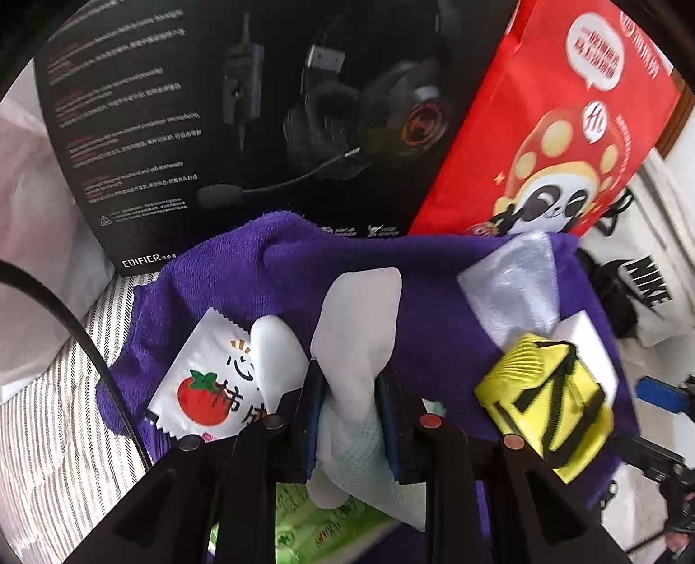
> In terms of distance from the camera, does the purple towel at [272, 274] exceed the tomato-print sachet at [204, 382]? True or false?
true
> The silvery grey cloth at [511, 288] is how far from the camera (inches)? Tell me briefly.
Roughly 7.0 inches.
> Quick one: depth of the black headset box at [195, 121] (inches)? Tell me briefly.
Depth: 3.5 inches.
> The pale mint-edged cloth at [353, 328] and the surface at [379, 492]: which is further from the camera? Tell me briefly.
It would be the pale mint-edged cloth at [353, 328].
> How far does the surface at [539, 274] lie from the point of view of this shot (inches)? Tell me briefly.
Its depth is about 7.0 inches.
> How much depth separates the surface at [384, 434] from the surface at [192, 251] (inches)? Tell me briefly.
By about 1.9 inches.
